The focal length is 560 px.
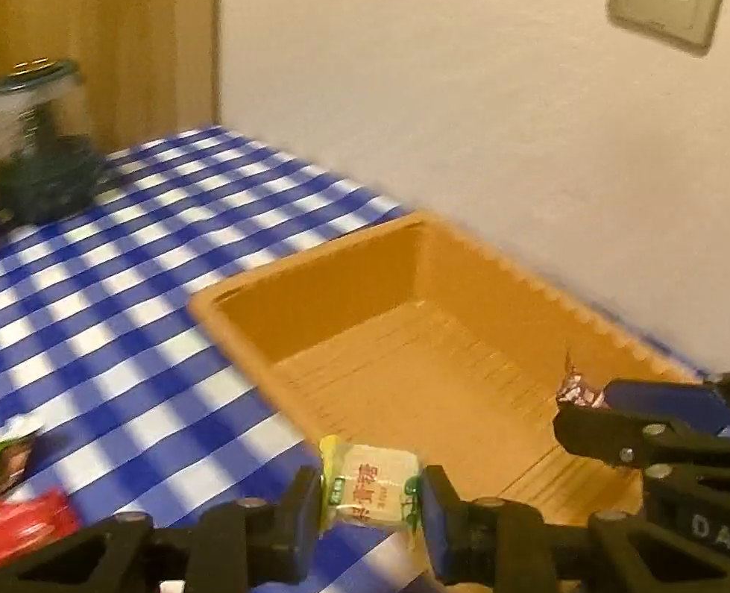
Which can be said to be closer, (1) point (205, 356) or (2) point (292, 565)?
(2) point (292, 565)

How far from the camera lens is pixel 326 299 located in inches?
15.60

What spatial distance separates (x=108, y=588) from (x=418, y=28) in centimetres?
52.3

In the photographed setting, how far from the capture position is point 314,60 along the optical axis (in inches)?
23.41

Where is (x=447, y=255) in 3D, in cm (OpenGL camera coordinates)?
(6.4, 3.2, -42.7)

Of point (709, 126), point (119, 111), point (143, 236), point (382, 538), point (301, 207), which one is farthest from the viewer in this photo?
point (119, 111)

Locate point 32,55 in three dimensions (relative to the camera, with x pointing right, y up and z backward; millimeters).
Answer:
(-380, 285, -512)

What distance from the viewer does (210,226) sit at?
1.750 ft

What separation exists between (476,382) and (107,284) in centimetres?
31.7

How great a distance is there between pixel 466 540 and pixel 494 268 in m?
0.316

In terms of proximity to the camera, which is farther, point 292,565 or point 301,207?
point 301,207

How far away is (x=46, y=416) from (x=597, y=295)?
453 mm

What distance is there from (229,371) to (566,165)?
0.318 m

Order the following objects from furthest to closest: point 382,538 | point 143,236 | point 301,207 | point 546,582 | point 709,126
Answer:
1. point 301,207
2. point 143,236
3. point 709,126
4. point 382,538
5. point 546,582

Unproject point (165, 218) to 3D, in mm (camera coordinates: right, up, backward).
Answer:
(-203, 82, -540)

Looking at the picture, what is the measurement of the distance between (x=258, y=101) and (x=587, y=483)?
0.598 meters

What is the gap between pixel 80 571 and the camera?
7.4 cm

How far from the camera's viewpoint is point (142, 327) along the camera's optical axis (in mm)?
407

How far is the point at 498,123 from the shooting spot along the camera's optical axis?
0.472 meters

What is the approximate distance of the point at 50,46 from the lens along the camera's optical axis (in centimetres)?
52.5

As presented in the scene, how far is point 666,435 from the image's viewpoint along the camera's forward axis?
14.3 centimetres

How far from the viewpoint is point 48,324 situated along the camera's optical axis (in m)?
0.401

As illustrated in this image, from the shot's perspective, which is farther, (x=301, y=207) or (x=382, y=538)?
(x=301, y=207)
